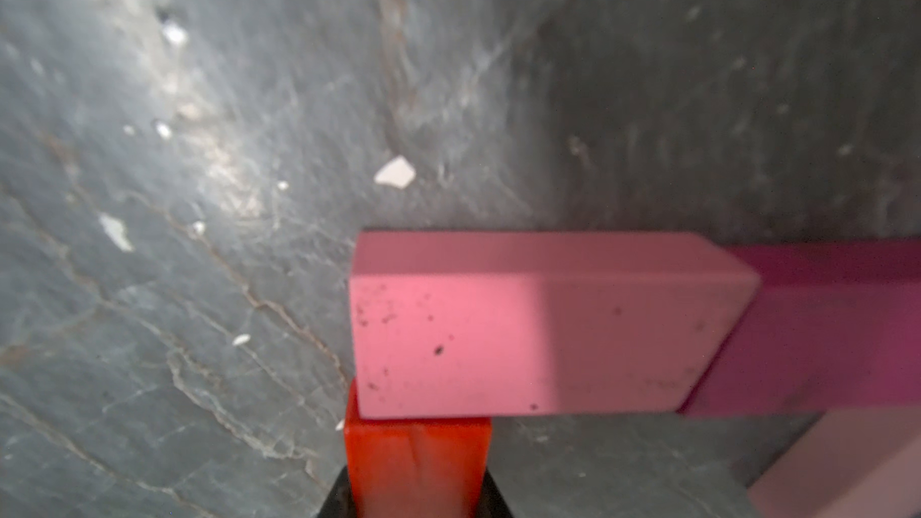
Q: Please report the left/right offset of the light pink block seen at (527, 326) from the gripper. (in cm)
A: right by 1.6 cm
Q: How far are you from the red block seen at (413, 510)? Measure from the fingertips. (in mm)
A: 16 mm
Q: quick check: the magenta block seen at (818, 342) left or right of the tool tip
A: right
